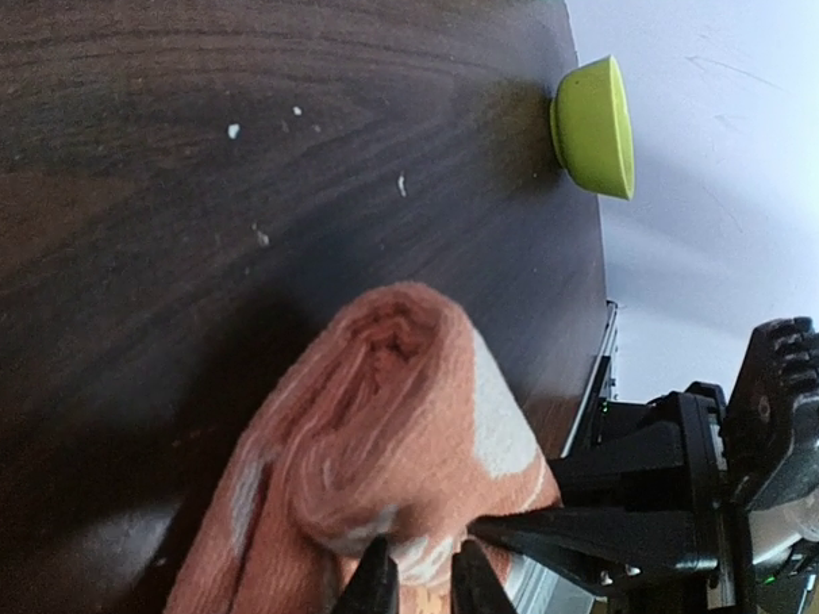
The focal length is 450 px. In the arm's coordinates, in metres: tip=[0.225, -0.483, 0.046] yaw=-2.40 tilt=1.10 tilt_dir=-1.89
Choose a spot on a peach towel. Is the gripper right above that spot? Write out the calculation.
Peach towel: pixel (392, 432)
Going straight down, the gripper lands at: (412, 555)
Gap right in the picture ≈ -0.012 m
Gap up in the picture ≈ 0.031 m
Picture right, in the arm's axes = (cos(yaw), sin(yaw)) = (cos(-2.40), sin(-2.40)) = (-0.737, -0.675)
Picture up, in the arm's axes = (-sin(yaw), cos(yaw)) = (0.675, -0.737)
Move = gap right · picture right + gap up · picture up = -0.012 · (-0.737, -0.675) + 0.031 · (0.675, -0.737) = (0.030, -0.015) m
New position = tip + move = (0.225, -0.483) + (0.030, -0.015) = (0.255, -0.498) m
Distance to move = √(0.030² + (-0.015)²) = 0.034 m
Lined up (within 0.02 m)? 0.034 ≥ 0.02, so no
